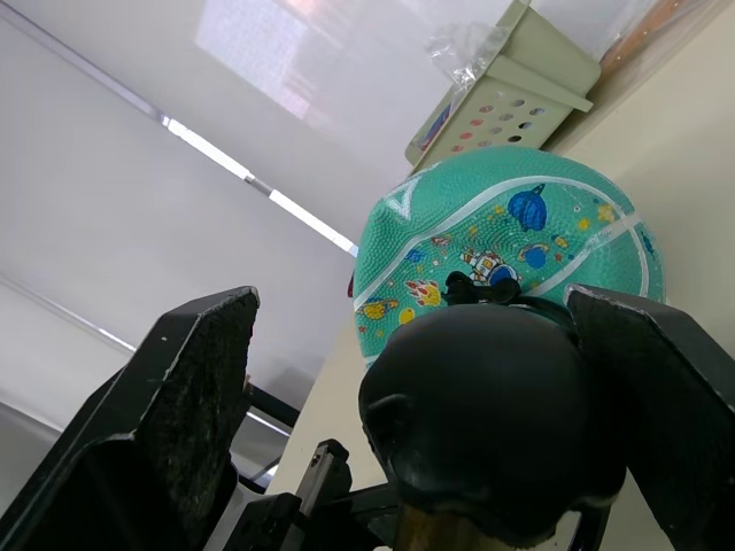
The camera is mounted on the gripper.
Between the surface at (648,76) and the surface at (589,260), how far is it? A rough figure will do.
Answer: It's about 34 cm.
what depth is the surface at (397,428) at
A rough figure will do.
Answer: It's about 7 cm away.
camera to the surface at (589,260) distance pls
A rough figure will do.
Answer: About 19 cm.
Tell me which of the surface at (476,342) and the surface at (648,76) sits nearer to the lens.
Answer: The surface at (476,342), by the look of it.
